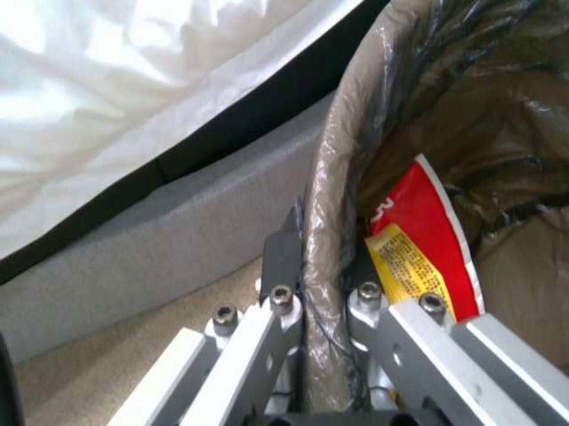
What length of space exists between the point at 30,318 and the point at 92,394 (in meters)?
0.14

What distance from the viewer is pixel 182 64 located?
0.994ft

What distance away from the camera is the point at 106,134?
30.7 centimetres

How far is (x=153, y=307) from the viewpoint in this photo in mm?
546

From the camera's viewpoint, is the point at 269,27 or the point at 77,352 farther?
the point at 77,352

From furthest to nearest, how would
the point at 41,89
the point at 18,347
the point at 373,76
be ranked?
the point at 18,347
the point at 41,89
the point at 373,76

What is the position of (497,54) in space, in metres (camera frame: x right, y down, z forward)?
(0.129, -0.072, 0.172)

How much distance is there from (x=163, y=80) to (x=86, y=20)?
0.07 metres

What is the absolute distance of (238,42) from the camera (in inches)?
12.66

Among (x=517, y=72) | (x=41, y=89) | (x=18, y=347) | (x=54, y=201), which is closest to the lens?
(x=517, y=72)

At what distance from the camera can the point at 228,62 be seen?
329 mm

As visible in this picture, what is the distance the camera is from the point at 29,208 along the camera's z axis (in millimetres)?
312

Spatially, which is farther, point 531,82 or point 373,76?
point 531,82

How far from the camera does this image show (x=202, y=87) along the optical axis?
331 mm

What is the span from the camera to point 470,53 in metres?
0.17

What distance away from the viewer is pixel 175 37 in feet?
0.94

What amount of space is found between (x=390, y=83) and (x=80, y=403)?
22.85 inches

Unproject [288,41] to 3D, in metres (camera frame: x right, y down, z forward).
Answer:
(0.008, -0.155, 0.347)

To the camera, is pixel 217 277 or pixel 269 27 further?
pixel 217 277

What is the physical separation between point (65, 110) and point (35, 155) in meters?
0.05

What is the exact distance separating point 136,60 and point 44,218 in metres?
0.18

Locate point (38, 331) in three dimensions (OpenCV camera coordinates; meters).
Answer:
(-0.413, 0.150, 0.486)
